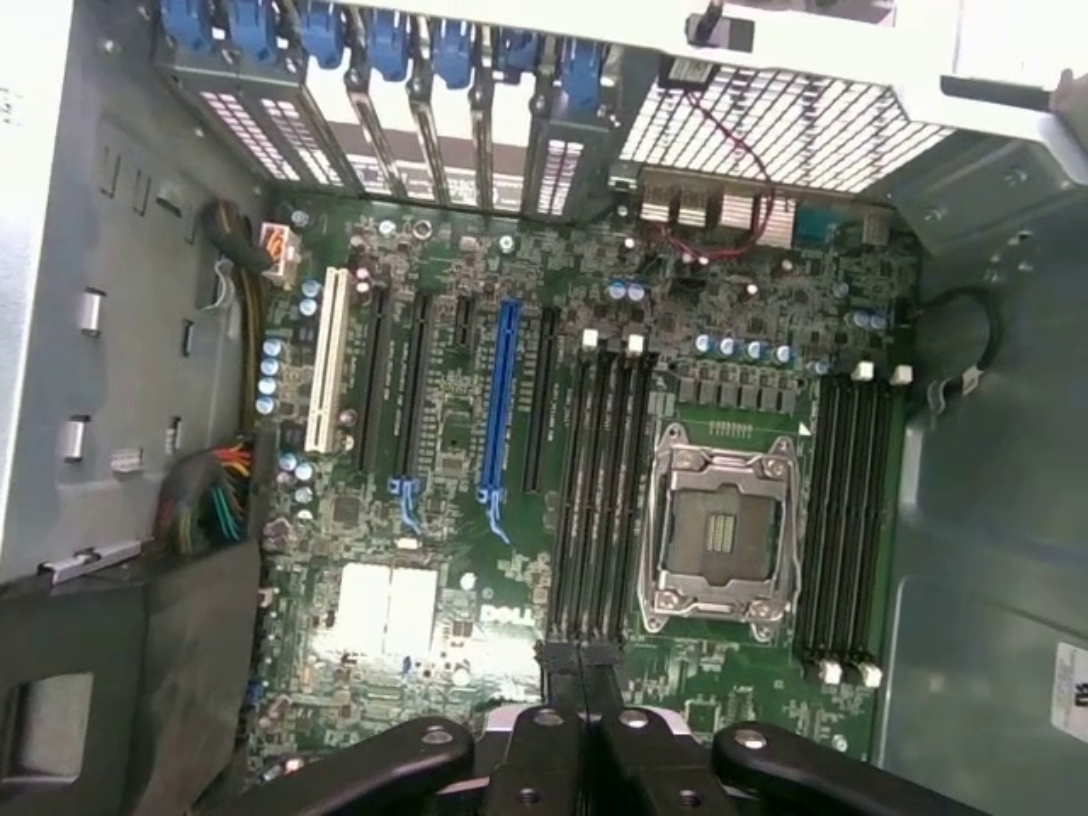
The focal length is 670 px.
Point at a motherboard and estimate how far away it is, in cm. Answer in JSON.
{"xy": [549, 429], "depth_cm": 32.7}
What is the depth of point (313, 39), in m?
0.21
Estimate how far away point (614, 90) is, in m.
0.22
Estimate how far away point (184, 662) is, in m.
0.23
